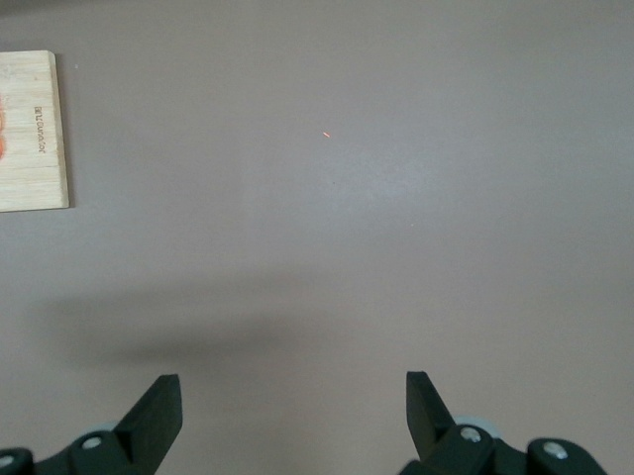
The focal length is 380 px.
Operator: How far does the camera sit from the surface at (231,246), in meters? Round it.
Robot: 0.61
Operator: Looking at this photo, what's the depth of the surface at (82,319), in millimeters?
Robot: 613
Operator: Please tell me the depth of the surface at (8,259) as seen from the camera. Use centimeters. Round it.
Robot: 61
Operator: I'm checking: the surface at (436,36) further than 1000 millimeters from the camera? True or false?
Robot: false
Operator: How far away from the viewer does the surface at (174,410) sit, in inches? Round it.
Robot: 6
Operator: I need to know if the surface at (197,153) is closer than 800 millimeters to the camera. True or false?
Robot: true
